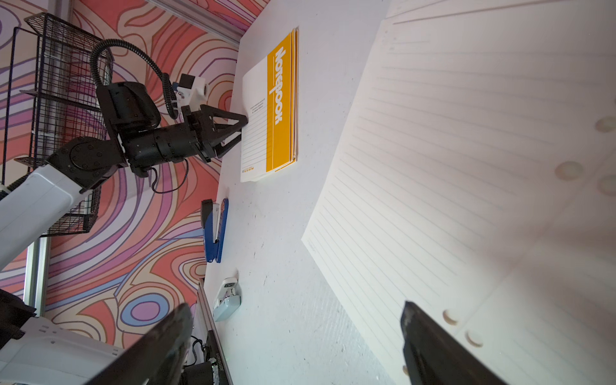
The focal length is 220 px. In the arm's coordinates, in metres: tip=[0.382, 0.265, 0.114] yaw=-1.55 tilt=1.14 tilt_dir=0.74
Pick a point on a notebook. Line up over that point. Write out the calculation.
Notebook: pixel (270, 82)
Where the gripper would land: (415, 296)
Offset right in the image: about -0.213 m
Offset up in the image: about 0.316 m
Image right, in the arm's axes = (cos(yaw), sin(yaw)) = (cos(-1.55), sin(-1.55)) = (0.021, -1.000)
Image up, in the arm's axes = (-sin(yaw), cos(yaw)) = (1.000, 0.021)
Move = offset right * image right + offset up * image up = -0.213 * (0.021, -1.000) + 0.316 * (1.000, 0.021) = (0.312, 0.220) m
Goal = tip + move = (0.382, 0.265) + (0.312, 0.220) = (0.694, 0.485) m
Length of the move = sqrt(0.312^2 + 0.220^2) = 0.382 m
Lined up before moving (within 0.02 m)? 0.382 >= 0.02, so no
